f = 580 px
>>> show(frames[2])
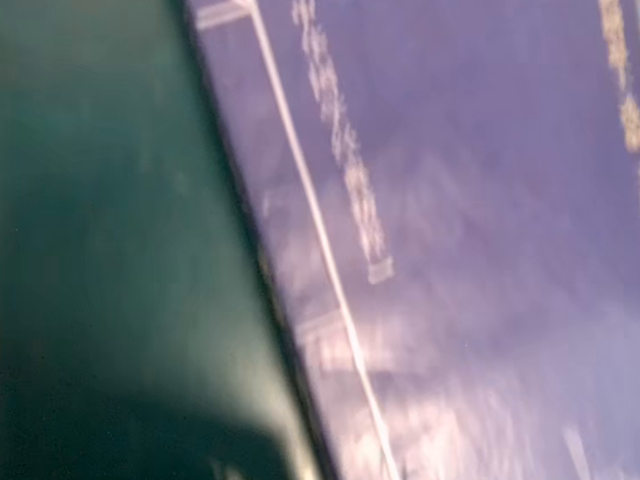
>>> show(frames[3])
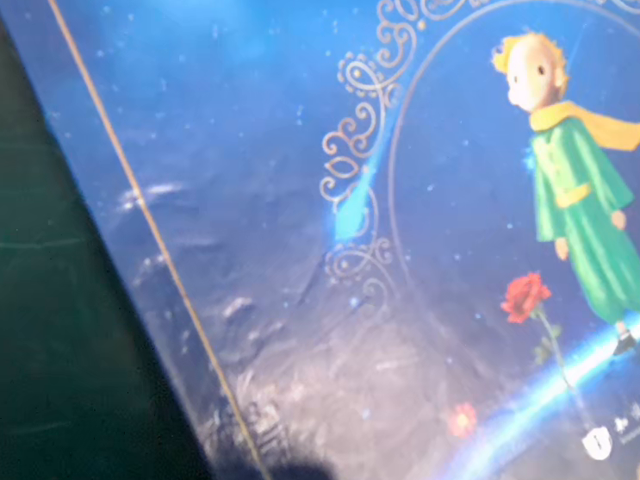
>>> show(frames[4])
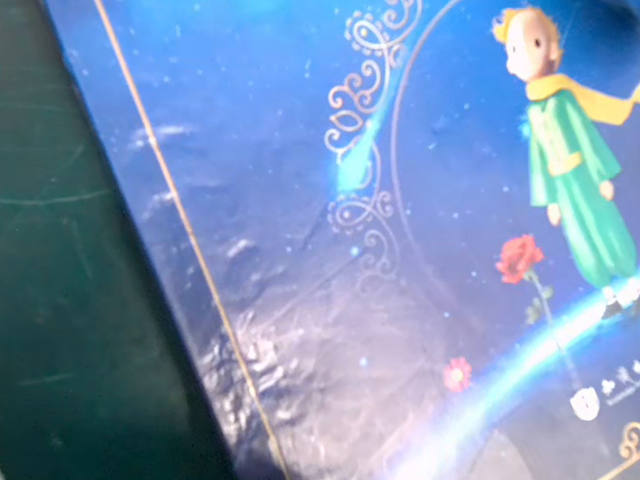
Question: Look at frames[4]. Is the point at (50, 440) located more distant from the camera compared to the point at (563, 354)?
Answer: no

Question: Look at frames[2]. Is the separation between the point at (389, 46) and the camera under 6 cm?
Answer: no

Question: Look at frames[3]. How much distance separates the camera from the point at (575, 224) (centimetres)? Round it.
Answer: In camera coordinates, the point at (575, 224) has a depth of 12 cm.

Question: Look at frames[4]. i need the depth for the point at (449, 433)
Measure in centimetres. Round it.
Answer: Measured from the camera, the point at (449, 433) is 11 cm away.

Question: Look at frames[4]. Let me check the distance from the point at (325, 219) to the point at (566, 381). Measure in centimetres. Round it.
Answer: The estimated distance from the point at (566, 381) to the point at (325, 219) is 6 cm.

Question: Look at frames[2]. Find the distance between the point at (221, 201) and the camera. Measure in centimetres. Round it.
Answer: Seen from the camera, the point at (221, 201) lies at a depth of 9 cm.

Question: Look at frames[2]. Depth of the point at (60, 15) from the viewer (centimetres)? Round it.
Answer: Looking through the camera, the point at (60, 15) is about 8 cm away.

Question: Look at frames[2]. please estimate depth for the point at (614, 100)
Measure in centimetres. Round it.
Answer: From the lens, the point at (614, 100) is about 12 cm away.

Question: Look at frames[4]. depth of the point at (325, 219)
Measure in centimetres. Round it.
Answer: Seen from the camera, the point at (325, 219) lies at a depth of 10 cm.

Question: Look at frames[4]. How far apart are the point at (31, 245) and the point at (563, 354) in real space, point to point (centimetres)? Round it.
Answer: The segment joining the point at (31, 245) and the point at (563, 354) has a length of 10 cm.

